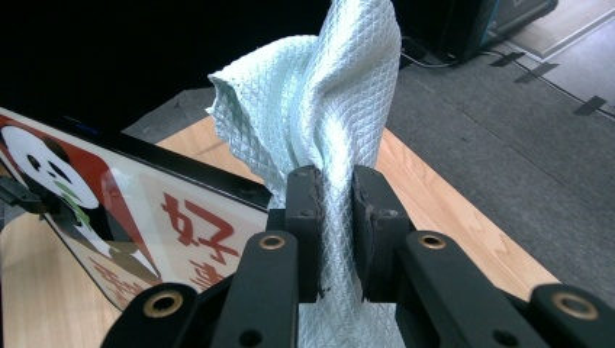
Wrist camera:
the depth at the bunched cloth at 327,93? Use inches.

about 3.8 in

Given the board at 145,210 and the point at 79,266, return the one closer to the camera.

the board at 145,210

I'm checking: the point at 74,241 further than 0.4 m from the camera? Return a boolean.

false

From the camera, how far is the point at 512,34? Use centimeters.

about 157.2 cm

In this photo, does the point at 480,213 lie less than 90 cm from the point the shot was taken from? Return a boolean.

true

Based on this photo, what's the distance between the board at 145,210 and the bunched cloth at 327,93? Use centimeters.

about 13.5 cm

